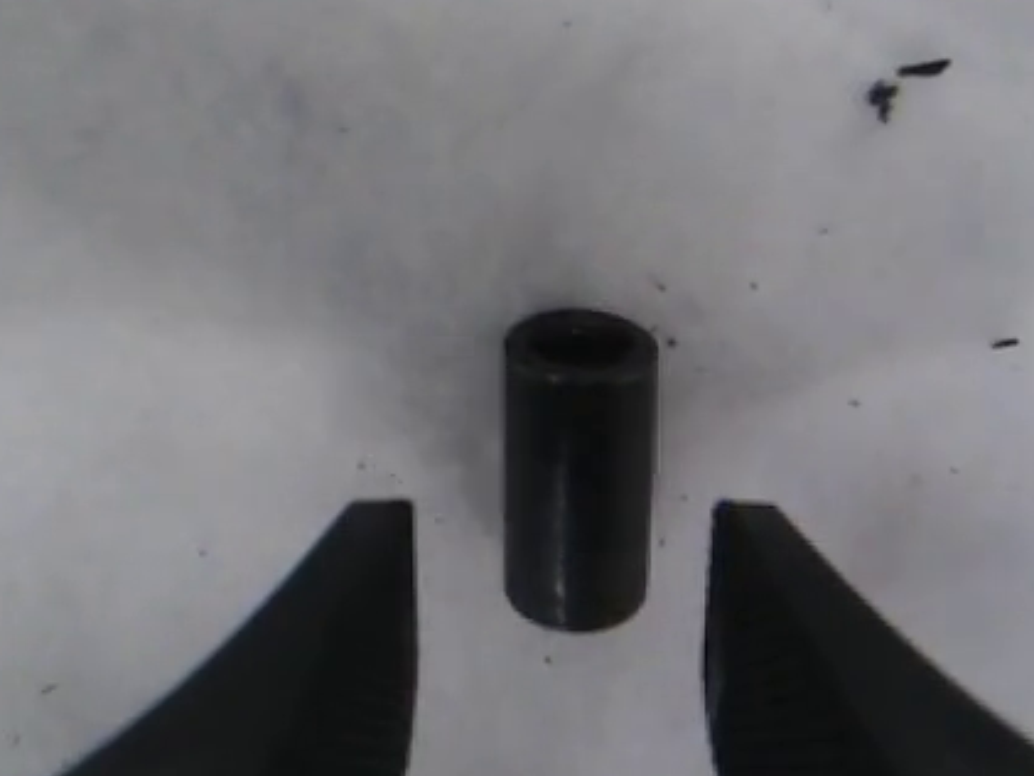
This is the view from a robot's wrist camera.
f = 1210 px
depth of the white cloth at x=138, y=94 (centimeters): 12
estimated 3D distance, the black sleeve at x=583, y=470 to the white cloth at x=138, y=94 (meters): 0.06
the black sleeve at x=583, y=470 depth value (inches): 5
